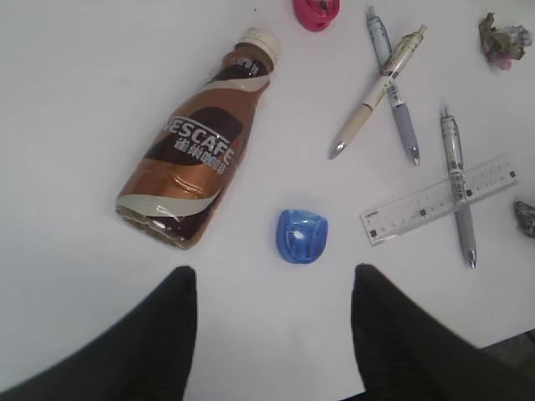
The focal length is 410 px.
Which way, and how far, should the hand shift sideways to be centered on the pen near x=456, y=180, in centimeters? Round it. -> right by 17
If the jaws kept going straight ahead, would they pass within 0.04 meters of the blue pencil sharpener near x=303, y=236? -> no
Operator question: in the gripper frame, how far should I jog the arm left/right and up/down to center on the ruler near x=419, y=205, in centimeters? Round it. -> right by 13; down by 7
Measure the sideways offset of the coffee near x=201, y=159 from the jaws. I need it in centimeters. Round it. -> left by 4
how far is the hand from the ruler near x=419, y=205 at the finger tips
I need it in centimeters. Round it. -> 27
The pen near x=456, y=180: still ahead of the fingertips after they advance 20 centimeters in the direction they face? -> yes
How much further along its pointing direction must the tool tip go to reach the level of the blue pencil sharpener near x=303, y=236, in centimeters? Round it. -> 17
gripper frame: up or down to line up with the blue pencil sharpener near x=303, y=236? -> down
